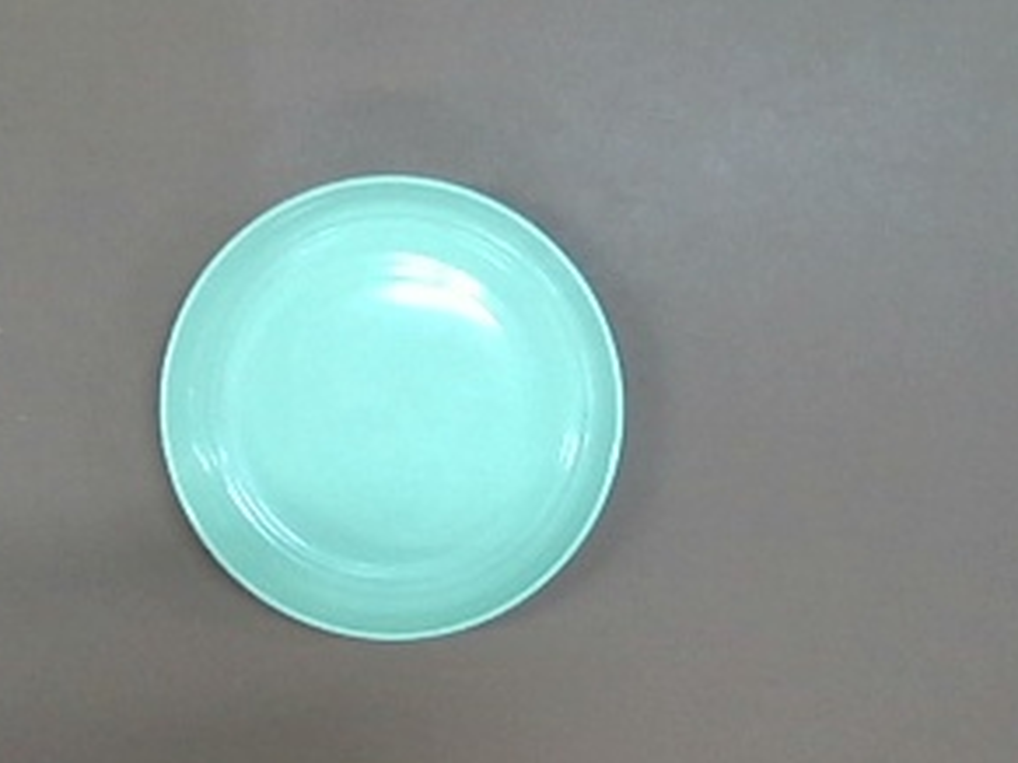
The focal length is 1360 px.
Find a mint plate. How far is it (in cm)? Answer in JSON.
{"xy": [393, 411], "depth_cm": 60.1}
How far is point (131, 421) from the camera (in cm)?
60.6
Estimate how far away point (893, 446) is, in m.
0.61
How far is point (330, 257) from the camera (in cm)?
58.9
